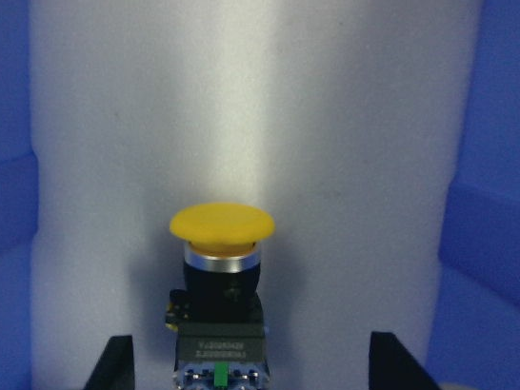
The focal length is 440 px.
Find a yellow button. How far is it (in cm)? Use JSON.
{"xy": [218, 228], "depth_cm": 17.1}
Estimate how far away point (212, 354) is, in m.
0.158
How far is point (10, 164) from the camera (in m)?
0.173
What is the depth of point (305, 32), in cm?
18.5
